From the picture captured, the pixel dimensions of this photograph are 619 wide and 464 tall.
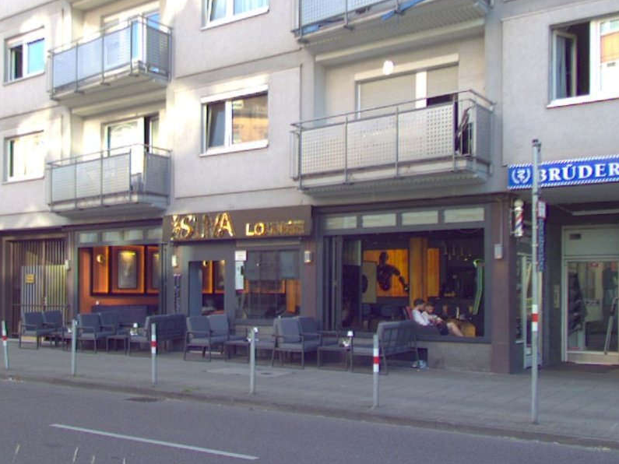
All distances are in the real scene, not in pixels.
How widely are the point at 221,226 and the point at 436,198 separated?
4675 mm

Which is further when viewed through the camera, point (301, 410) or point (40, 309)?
point (40, 309)

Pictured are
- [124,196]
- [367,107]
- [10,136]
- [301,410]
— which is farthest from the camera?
[10,136]

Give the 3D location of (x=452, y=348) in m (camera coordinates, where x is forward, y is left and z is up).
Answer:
(14.58, -2.55, -2.06)

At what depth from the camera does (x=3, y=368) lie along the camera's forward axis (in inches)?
595

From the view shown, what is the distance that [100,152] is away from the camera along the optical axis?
792 inches

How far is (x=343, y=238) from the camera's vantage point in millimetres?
15971

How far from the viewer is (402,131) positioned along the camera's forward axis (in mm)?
13972

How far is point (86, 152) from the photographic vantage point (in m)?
20.4

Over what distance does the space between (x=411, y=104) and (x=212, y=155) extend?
446 cm

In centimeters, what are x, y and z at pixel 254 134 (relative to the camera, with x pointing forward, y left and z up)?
(2080, 149, 251)

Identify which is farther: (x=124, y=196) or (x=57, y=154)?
(x=57, y=154)

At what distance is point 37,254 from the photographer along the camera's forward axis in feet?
76.0

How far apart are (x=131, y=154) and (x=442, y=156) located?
9489 mm

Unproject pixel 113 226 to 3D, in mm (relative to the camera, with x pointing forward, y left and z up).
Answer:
(19123, 4932, 156)

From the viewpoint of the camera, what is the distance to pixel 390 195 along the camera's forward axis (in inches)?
595

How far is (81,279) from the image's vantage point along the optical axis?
2013cm

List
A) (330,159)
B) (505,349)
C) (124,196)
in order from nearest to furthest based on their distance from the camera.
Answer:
(505,349)
(330,159)
(124,196)

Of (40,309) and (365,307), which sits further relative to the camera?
(40,309)

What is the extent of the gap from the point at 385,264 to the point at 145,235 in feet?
23.3

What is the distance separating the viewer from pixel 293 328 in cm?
1510

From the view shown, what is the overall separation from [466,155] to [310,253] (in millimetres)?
3770

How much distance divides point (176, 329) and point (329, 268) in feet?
12.9
